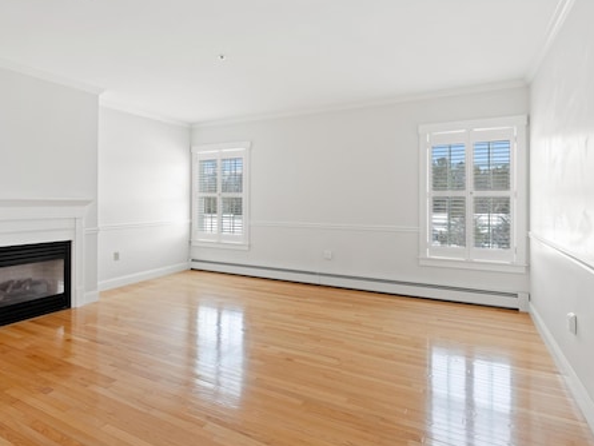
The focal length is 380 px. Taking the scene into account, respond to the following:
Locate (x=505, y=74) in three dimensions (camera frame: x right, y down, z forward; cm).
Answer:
(229, -166, 437)

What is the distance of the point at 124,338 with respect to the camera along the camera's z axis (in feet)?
11.4

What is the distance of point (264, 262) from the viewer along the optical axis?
6240mm

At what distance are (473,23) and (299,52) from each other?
4.74ft

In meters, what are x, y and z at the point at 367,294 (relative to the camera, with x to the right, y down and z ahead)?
(0.94, 0.96, 5.37)

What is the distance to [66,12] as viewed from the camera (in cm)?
268

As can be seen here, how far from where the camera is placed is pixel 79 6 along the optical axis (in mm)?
2593

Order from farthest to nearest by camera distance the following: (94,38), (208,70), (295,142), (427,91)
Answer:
(295,142) → (427,91) → (208,70) → (94,38)

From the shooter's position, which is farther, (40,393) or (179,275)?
(179,275)

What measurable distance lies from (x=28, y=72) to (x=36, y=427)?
351cm

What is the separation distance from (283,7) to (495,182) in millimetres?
3379

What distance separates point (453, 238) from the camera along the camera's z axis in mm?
5060

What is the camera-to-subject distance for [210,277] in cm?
623

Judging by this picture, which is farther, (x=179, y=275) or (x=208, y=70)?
(x=179, y=275)

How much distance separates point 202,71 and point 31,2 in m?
1.72

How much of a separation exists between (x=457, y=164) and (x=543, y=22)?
2.05 meters

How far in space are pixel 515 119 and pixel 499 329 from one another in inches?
93.6

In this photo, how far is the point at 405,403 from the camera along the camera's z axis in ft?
8.27

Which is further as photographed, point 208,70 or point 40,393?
point 208,70

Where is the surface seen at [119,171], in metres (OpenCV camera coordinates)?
(-2.57, -0.74, 5.32)

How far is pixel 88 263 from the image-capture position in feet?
15.0

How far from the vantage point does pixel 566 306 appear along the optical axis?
9.69 ft

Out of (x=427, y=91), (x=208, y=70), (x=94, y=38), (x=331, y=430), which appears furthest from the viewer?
(x=427, y=91)
